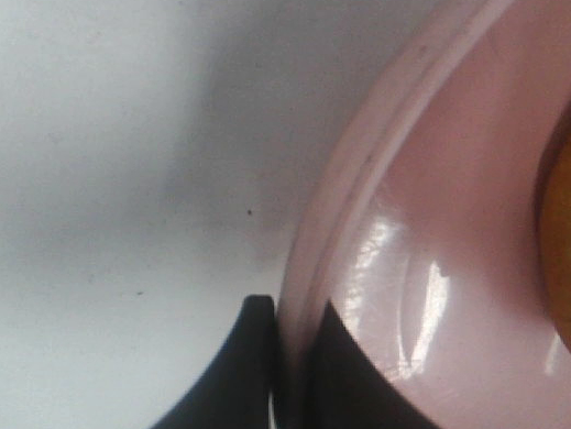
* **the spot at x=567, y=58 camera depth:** 11.8 centimetres
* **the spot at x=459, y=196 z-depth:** 12.2 centimetres
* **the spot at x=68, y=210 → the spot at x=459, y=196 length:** 8.7 centimetres
